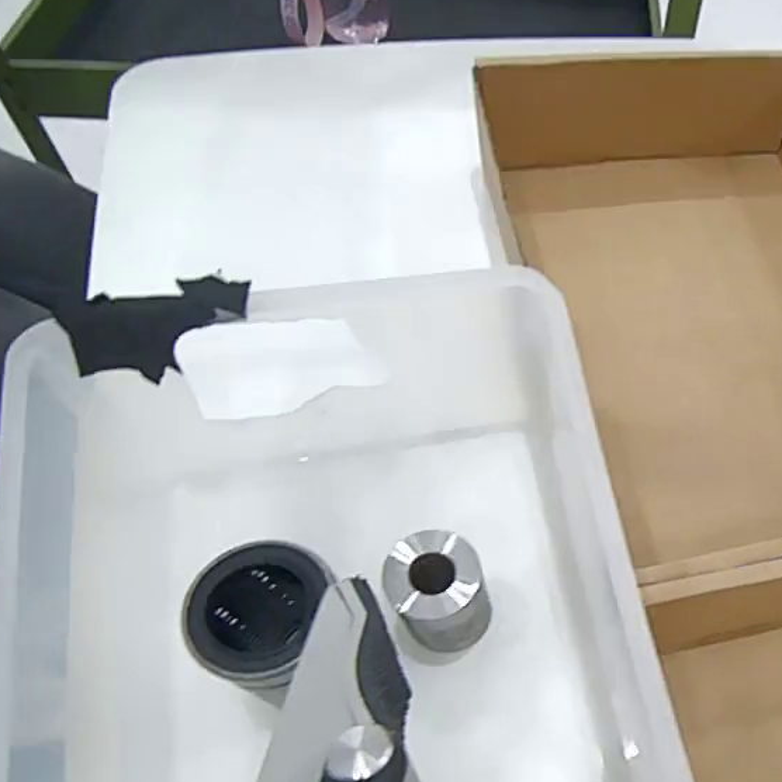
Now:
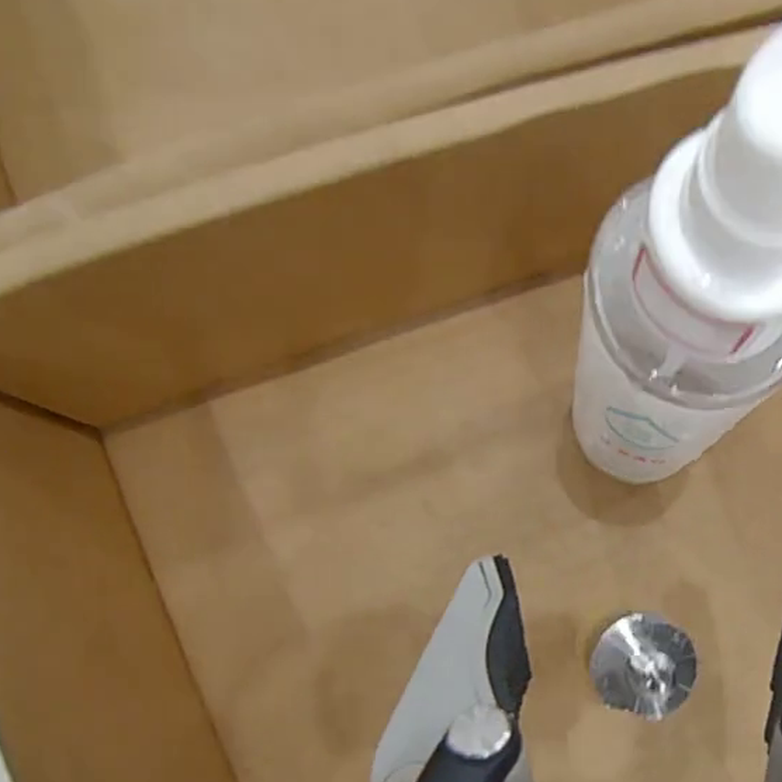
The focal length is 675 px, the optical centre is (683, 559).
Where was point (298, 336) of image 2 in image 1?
[751, 622]
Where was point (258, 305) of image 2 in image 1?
[756, 607]
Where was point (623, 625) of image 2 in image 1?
out of view
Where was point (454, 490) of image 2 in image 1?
out of view
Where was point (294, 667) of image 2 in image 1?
out of view
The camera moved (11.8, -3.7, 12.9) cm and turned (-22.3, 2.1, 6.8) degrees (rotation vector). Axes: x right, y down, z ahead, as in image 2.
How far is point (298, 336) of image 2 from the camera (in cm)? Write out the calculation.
Same point in image 1: (751, 622)
Lens distortion: small
Without the rotation = (751, 622) rotated by (22.3, -2.1, -6.8) degrees = (719, 346)
Shift in x = 719 - 298 = 421 px
Pixels from centre = 719 - 683 = 36 px
Depth = (focal length * move right - pixels from centre * move ahead) / shift = (675 * 11.8 - 36 * 12.9) / 421 = (7965 - 464.4) / 421 = 7500.6 / 421 = 17.8 cm
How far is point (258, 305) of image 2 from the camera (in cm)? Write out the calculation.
Same point in image 1: (756, 607)
Lens distortion: too large to triangulate
Depth ~ 15.6 cm
